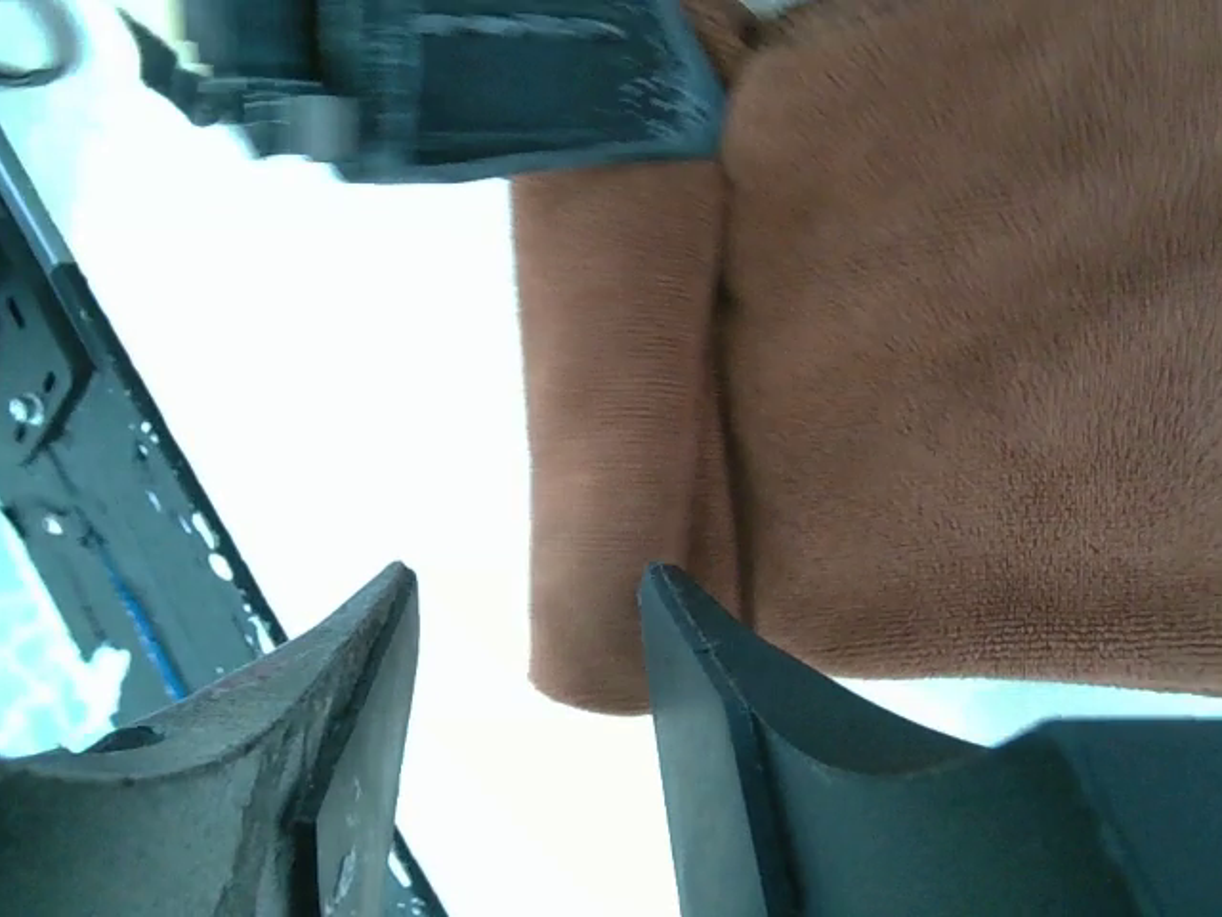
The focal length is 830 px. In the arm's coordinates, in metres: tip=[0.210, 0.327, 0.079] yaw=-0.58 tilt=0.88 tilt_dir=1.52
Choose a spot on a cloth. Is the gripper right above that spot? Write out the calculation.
Cloth: at (948, 344)
Where the gripper would land: (607, 546)
Gap right in the picture ≈ 0.059 m
Gap up in the picture ≈ 0.043 m
Picture right, in the arm's axes = (cos(yaw), sin(yaw)) = (cos(-0.58), sin(-0.58)) = (0.836, -0.548)
Picture up, in the arm's axes = (-sin(yaw), cos(yaw)) = (0.548, 0.836)
Move = gap right * picture right + gap up * picture up = 0.059 * (0.836, -0.548) + 0.043 * (0.548, 0.836) = (0.073, 0.004) m
New position = tip + move = (0.210, 0.327) + (0.073, 0.004) = (0.283, 0.331) m
Length of the move = sqrt(0.073^2 + 0.004^2) = 0.073 m
Lined up (within 0.02 m)? 0.073 >= 0.02, so no
